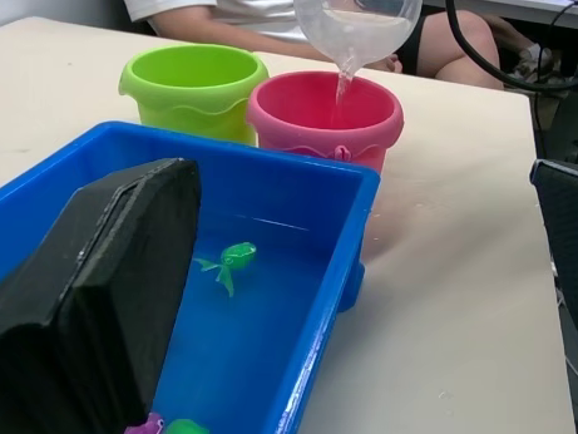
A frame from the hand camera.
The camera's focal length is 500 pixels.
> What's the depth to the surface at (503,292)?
~0.320 m
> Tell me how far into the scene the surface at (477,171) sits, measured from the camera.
~0.444 m
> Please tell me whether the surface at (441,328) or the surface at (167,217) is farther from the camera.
the surface at (441,328)
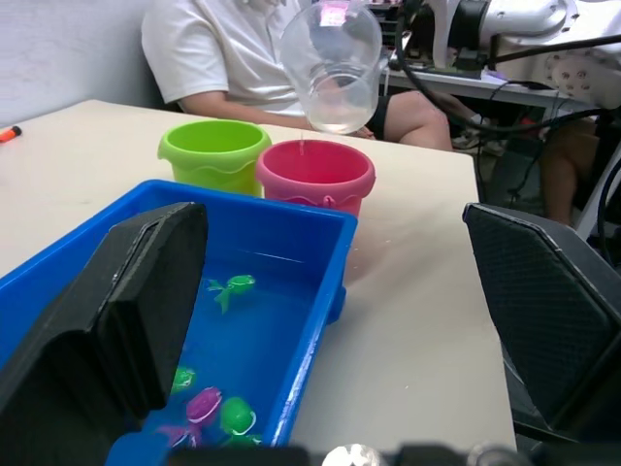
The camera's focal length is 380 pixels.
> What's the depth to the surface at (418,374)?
~0.272 m
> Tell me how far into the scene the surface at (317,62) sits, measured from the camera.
~0.344 m
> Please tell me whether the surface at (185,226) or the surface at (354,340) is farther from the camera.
the surface at (354,340)
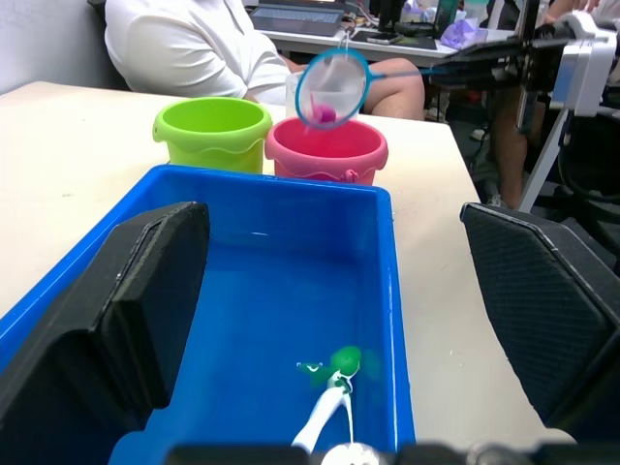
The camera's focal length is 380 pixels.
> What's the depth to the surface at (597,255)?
~0.064 m
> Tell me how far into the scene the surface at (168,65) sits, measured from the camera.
~0.770 m
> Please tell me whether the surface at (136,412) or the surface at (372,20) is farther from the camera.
the surface at (372,20)
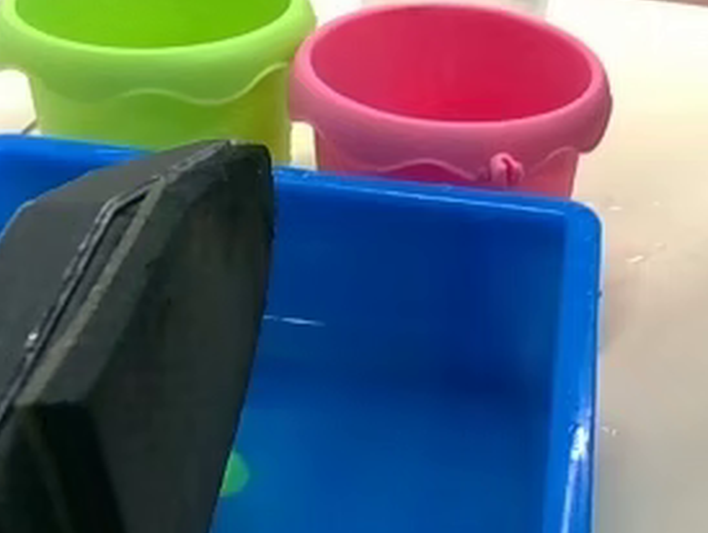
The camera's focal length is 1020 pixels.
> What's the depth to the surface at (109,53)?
~0.356 m
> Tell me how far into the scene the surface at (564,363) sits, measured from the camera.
~0.241 m
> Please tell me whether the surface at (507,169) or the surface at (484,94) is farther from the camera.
the surface at (484,94)
